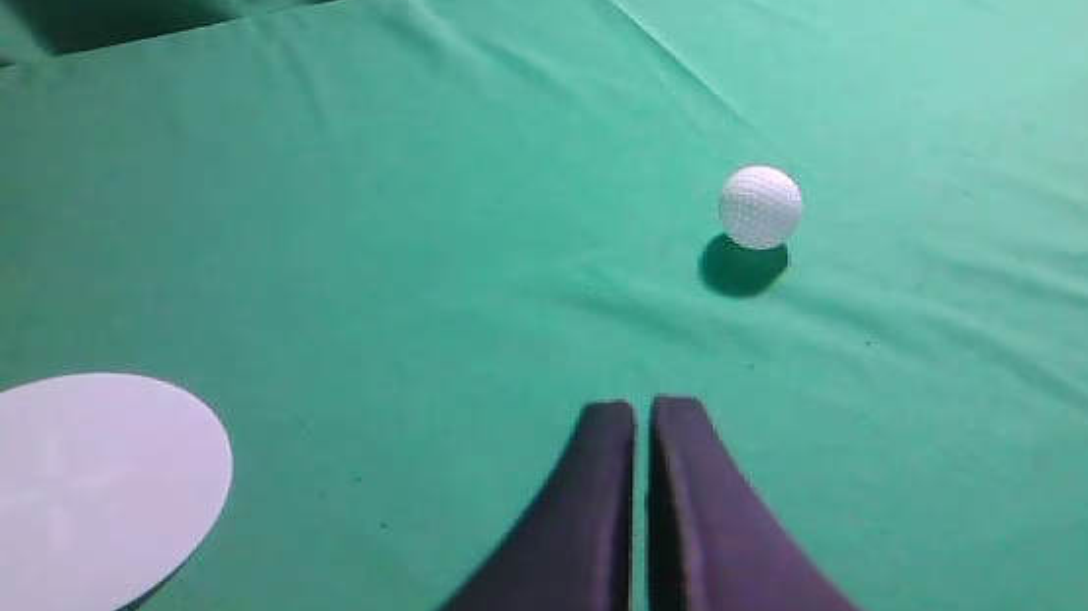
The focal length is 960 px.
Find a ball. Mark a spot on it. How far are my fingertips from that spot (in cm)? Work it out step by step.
Where the fingertips would meet: pixel (646, 473), depth ~ 12.0 cm
Ball: pixel (761, 201), depth ~ 44.7 cm
Ahead = object depth - fingertip depth = 44.7 - 12.0 = 32.7 cm
Right of the fingertips ~ 5.9 cm
Down from the fingertips ~ -4.0 cm
Total distance = sqrt(ahead**2 + right**2 + down**2) = sqrt(32.7**2 + 5.9**2 + (-4.0)**2) = 33.5 cm
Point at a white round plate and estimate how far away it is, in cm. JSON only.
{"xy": [114, 462], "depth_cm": 36.6}
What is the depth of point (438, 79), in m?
0.621
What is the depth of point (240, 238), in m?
0.488
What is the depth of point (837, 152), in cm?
54.0
